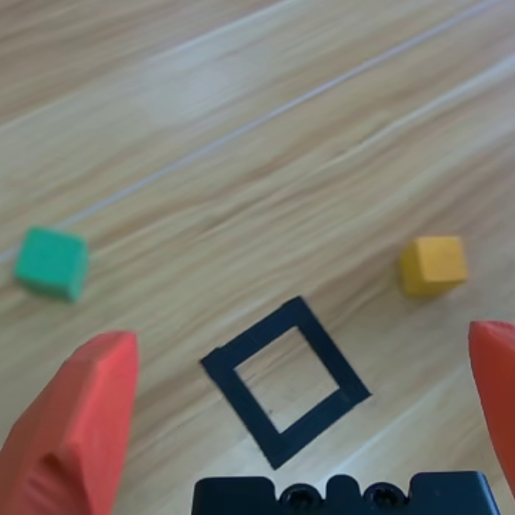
> If each were laid down on its own shelf, which would need the longer shelf, the black tape or the yellow cube near 431,264?
A) the black tape
B) the yellow cube
A) the black tape
> If crop_x is updated from the yellow cube near 431,264's center x to the black tape's center x, does the crop move toward the left or right?
A) right
B) left
B) left
> If the image's left-right axis were kept as is, which side of the green cube near 50,267 would the yellow cube near 431,264 be on: left or right?
A) left
B) right
B) right
> Suppose a gap were cut just big enough for the yellow cube near 431,264 to drop through. Could the black tape be dropped through it?
A) no
B) yes
A) no
> From the camera's viewpoint, would 'go left of the black tape' be a good hint for finding the green cube near 50,267?
A) yes
B) no
A) yes
